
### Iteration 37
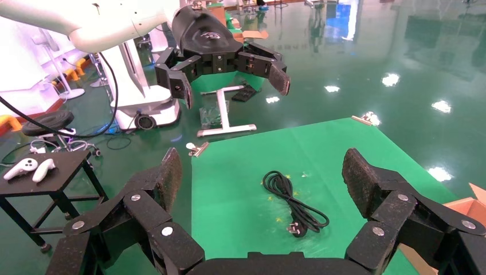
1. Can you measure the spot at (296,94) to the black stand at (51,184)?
Going straight from the spot at (296,94) to the black stand at (51,184) covers 1964 mm.
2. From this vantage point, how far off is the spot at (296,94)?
Along the camera's viewing axis, the spot at (296,94) is 2375 mm out.

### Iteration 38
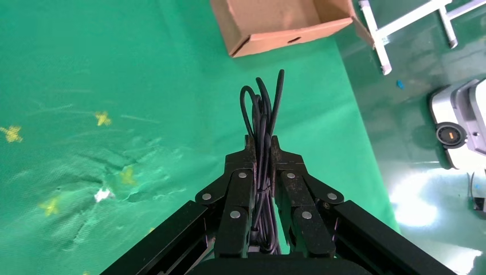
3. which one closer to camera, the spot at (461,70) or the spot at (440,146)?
Between the spot at (461,70) and the spot at (440,146), the one more in the foreground is the spot at (440,146).
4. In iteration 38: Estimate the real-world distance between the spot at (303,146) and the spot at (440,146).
The spot at (303,146) and the spot at (440,146) are 2138 mm apart.
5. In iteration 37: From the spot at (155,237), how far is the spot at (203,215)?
In the real scene, the spot at (155,237) and the spot at (203,215) are separated by 503 mm, point to point.
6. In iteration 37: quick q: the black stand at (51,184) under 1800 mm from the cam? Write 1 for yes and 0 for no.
1
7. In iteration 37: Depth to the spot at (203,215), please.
From where the picture was taken, the spot at (203,215) is about 558 mm away.
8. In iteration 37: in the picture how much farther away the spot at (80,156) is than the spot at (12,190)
Relative to the camera, the spot at (80,156) is deeper than the spot at (12,190) by 183 mm.
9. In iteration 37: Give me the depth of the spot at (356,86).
The spot at (356,86) is at a depth of 2439 mm.
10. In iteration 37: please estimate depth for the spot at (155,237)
From the lens, the spot at (155,237) is about 79 mm away.
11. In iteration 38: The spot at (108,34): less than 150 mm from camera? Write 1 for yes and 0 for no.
0
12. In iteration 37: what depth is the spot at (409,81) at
Measured from the camera, the spot at (409,81) is 2473 mm away.
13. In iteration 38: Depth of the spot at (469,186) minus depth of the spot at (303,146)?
Seen from the camera, the spot at (469,186) lies further off than the spot at (303,146) by about 1713 mm.
